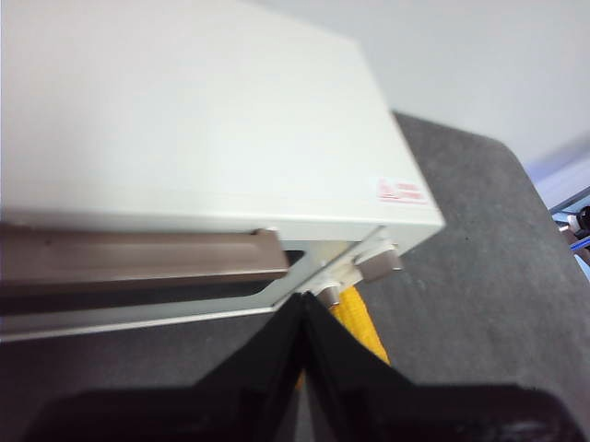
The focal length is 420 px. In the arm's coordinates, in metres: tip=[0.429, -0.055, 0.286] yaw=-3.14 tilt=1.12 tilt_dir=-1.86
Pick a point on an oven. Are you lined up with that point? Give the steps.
Oven: pixel (202, 138)
Where the gripper would land if it went straight down: (224, 383)
Gap right in the picture: about -0.030 m
Gap up in the picture: about 0.125 m
Picture right, in the arm's axes = (cos(yaw), sin(yaw)) = (cos(-3.14), sin(-3.14)) = (-1.000, -0.002)
Picture up, in the arm's axes = (-sin(yaw), cos(yaw)) = (0.002, -1.000)
Move = gap right * picture right + gap up * picture up = -0.030 * (-1.000, -0.002) + 0.125 * (0.002, -1.000) = (0.030, -0.125) m
New position = tip + move = (0.429, -0.055) + (0.030, -0.125) = (0.459, -0.180) m
Length of the move = sqrt(0.030^2 + (-0.125)^2) = 0.129 m
Lined up (within 0.02 m)? 0.129 >= 0.02, so no
